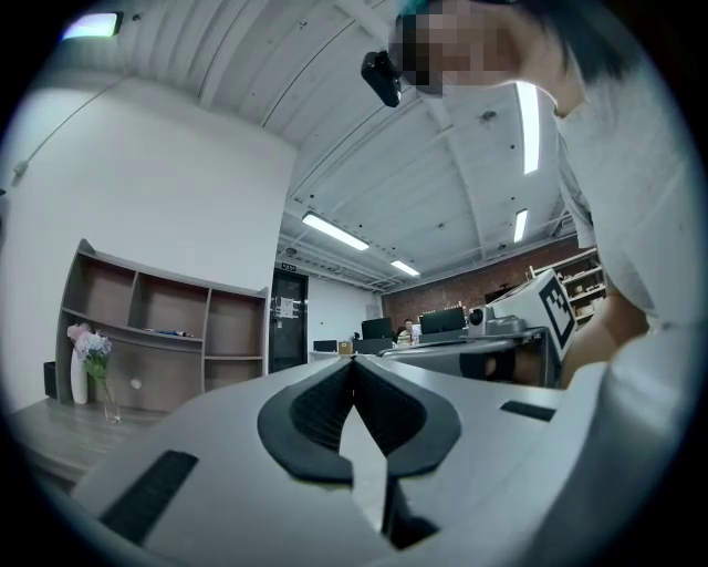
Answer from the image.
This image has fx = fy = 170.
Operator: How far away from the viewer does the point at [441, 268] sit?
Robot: 14.9 feet.
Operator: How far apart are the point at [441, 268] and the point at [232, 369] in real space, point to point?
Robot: 16.8 feet.
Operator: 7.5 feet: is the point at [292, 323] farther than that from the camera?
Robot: Yes.
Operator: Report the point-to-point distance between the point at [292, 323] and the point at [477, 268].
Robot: 16.7 feet.
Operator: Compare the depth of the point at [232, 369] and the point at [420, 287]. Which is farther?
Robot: The point at [420, 287].
